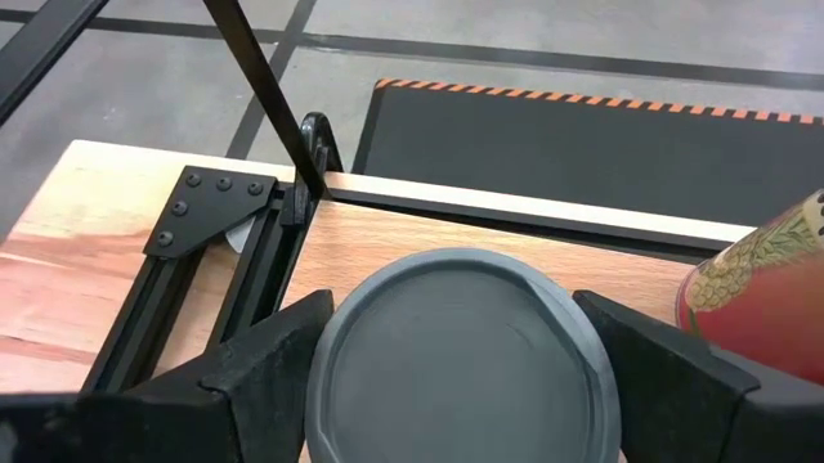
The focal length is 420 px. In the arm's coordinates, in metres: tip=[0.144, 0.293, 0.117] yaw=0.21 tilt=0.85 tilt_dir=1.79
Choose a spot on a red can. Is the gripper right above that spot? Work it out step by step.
Red can: pixel (760, 290)
Going straight down, the gripper lands at: (454, 308)
Offset right in the image ≈ 0.103 m
Offset up in the image ≈ 0.013 m
Image right, in the arm's axes = (cos(yaw), sin(yaw)) = (cos(0.21), sin(0.21)) = (0.978, 0.208)
Image up, in the arm's axes = (-sin(yaw), cos(yaw)) = (-0.208, 0.978)
Move = offset right * image right + offset up * image up = 0.103 * (0.978, 0.208) + 0.013 * (-0.208, 0.978) = (0.098, 0.034) m
Target = tip + move = (0.144, 0.293) + (0.098, 0.034) = (0.242, 0.327) m
Distance to move = sqrt(0.098^2 + 0.034^2) = 0.104 m
Lined up (within 0.02 m)? 0.104 >= 0.02, so no
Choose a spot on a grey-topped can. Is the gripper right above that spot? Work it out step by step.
Grey-topped can: pixel (465, 354)
Going straight down, the gripper lands at: (454, 308)
Offset right in the image ≈ 0.001 m
Offset up in the image ≈ -0.016 m
Image right, in the arm's axes = (cos(yaw), sin(yaw)) = (cos(0.21), sin(0.21)) = (0.978, 0.208)
Image up, in the arm's axes = (-sin(yaw), cos(yaw)) = (-0.208, 0.978)
Move = offset right * image right + offset up * image up = 0.001 * (0.978, 0.208) + (-0.016) * (-0.208, 0.978) = (0.004, -0.015) m
Target = tip + move = (0.144, 0.293) + (0.004, -0.015) = (0.148, 0.278) m
Distance to move = sqrt(0.004^2 + (-0.015)^2) = 0.016 m
Lined up (within 0.02 m)? 0.016 < 0.02, so yes
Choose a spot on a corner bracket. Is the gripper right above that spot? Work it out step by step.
Corner bracket: pixel (206, 211)
Going straight down, the gripper lands at: (454, 308)
Offset right in the image ≈ -0.135 m
Offset up in the image ≈ 0.094 m
Image right, in the arm's axes = (cos(yaw), sin(yaw)) = (cos(0.21), sin(0.21)) = (0.978, 0.208)
Image up, in the arm's axes = (-sin(yaw), cos(yaw)) = (-0.208, 0.978)
Move = offset right * image right + offset up * image up = -0.135 * (0.978, 0.208) + 0.094 * (-0.208, 0.978) = (-0.152, 0.064) m
Target = tip + move = (0.144, 0.293) + (-0.152, 0.064) = (-0.008, 0.357) m
Distance to move = sqrt((-0.152)^2 + 0.064^2) = 0.165 m
Lined up (within 0.02 m)? 0.165 >= 0.02, so no
